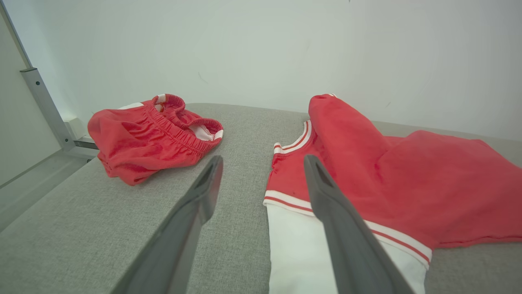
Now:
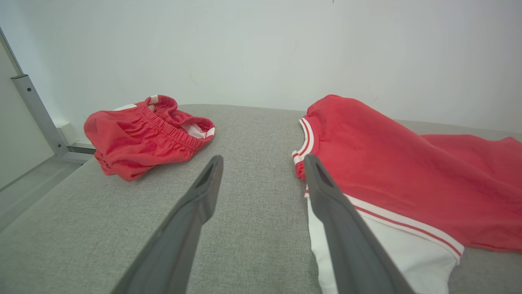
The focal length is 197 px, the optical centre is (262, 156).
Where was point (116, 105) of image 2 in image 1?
[122, 103]
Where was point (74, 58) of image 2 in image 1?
[82, 52]
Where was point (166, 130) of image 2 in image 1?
[172, 131]
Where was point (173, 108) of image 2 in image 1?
[181, 108]
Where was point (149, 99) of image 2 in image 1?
[156, 97]
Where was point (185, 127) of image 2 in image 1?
[193, 128]
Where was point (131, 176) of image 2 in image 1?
[134, 181]
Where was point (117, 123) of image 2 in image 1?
[122, 123]
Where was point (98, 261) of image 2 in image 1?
[96, 273]
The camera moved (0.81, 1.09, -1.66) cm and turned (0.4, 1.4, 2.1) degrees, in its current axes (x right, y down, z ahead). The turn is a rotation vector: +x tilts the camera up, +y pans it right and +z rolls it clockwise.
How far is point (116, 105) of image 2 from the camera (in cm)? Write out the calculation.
In image 1: (122, 103)
Lens distortion: small
Corrected for the turn = (122, 103) rotated by (-0.4, -1.4, -2.1) degrees = (113, 109)
Parallax in y = 109 - 105 = 4 px, too small to triangulate
Depth ~ 71.3 cm
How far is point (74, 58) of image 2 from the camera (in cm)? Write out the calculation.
In image 1: (82, 52)
Lens distortion: too large to triangulate
Depth ~ 63.4 cm
